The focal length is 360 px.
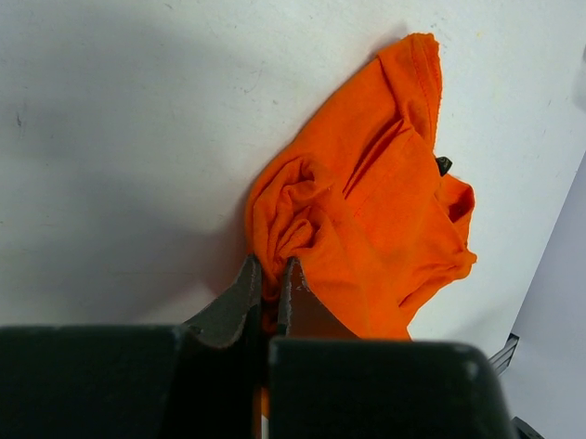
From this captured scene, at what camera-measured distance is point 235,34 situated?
0.452ft

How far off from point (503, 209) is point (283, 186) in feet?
1.164

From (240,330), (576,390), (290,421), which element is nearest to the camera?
(290,421)

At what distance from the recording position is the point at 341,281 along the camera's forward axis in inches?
7.13

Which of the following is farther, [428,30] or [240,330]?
[428,30]

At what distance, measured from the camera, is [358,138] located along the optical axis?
0.616ft

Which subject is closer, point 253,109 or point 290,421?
point 290,421

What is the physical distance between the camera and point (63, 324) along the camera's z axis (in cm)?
13.0

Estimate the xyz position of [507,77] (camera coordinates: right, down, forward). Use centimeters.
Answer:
(18.4, -12.2, 30.9)

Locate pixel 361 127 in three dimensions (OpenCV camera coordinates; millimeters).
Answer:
(35, -47, 187)

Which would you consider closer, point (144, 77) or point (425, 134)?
point (144, 77)

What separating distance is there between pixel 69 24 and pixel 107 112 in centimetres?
2.6

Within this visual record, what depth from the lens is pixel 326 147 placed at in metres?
0.179

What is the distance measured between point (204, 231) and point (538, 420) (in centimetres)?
89.7

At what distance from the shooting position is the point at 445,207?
11.42 inches

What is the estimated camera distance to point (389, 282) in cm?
23.2

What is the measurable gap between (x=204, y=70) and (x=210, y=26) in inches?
0.59

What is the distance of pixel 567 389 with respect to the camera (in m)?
0.702

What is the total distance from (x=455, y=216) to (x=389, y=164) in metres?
0.126

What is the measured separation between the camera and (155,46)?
0.396 feet

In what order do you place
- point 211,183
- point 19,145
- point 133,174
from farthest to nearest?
1. point 211,183
2. point 133,174
3. point 19,145

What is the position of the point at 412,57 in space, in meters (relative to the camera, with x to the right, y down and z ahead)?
(0.063, -0.086, 0.191)

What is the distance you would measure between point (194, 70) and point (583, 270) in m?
0.811
